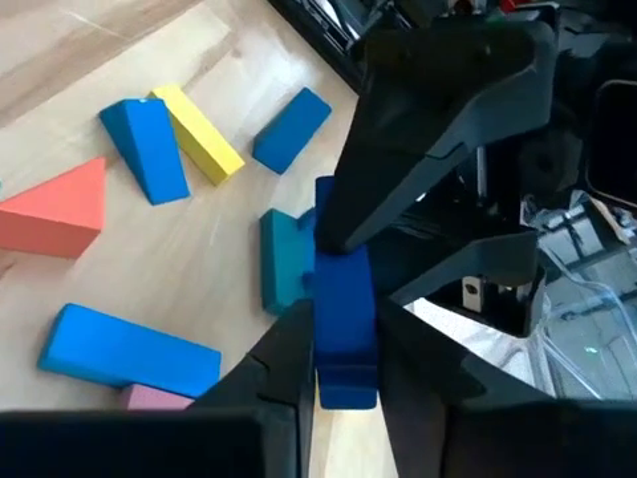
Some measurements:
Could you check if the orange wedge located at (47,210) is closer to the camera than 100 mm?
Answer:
no
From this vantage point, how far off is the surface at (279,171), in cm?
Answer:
It's about 34.5 cm away.
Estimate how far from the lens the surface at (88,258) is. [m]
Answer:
That's 0.203 m.
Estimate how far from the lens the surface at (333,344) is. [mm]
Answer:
The camera is 94 mm from the surface at (333,344).
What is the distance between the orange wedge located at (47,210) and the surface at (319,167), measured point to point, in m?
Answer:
About 0.260 m.
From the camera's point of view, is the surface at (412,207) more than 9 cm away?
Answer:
yes
